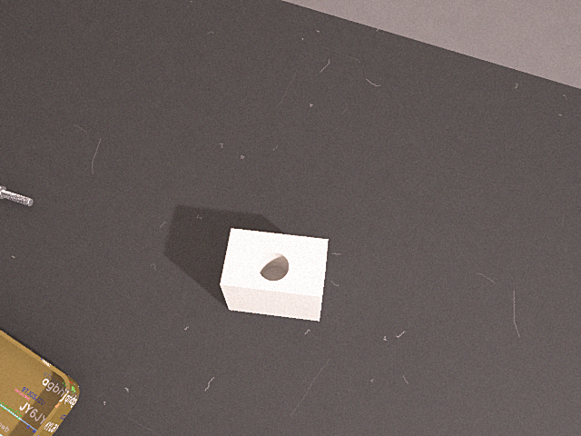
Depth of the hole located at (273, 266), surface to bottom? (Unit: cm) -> 2.5
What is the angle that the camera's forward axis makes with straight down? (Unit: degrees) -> 27
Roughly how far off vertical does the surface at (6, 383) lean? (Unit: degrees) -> 90
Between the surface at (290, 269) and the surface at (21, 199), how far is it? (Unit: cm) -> 22.1
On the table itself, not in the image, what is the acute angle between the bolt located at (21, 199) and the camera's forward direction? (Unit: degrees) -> 68
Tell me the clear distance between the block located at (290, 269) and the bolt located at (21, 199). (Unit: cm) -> 16.4
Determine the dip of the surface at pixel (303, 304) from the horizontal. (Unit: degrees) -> 90
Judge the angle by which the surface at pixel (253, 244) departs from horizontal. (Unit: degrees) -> 0
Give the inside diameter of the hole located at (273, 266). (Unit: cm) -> 1.9
